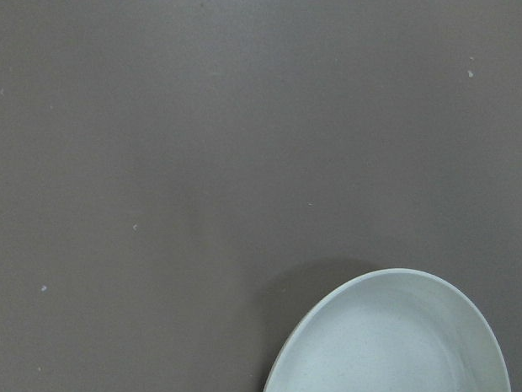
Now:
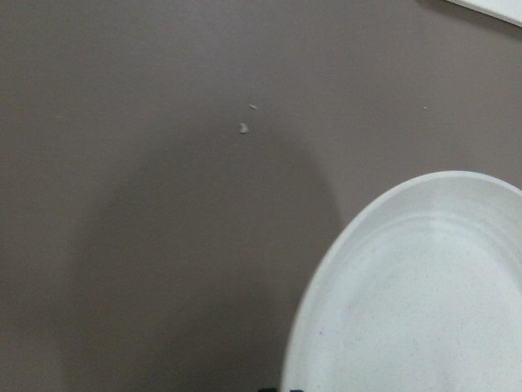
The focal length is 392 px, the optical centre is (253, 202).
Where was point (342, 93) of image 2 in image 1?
[521, 35]
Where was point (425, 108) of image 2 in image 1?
out of view
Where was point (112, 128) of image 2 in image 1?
[406, 86]
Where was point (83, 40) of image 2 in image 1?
[381, 36]
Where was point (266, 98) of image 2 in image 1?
[478, 49]
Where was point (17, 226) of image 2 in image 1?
[378, 151]
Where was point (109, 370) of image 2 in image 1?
[437, 234]
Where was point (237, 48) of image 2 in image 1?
[455, 19]
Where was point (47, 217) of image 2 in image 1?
[390, 145]
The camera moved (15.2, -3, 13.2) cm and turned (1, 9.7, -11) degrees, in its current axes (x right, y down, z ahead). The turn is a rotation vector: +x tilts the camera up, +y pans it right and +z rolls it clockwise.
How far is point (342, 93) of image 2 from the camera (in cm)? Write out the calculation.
Same point in image 1: (521, 35)
Lens distortion: small
Corrected for the turn = (521, 35) rotated by (-1, -9.7, 11) degrees = (455, 101)
Parallax in x = 455 - 342 = 113 px
Pixels from centre = 455 - 253 = 202 px
Depth = (focal length · move right - pixels from centre · move ahead) / parallax = (392 · 15.2 - 202 · 13.2) / 113 = (5958.4 - 2666.4) / 113 = 3292 / 113 = 29.1 cm
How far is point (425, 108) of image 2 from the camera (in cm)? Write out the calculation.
Same point in image 1: out of view, so can't triangulate
Depth ≈ 33.6 cm
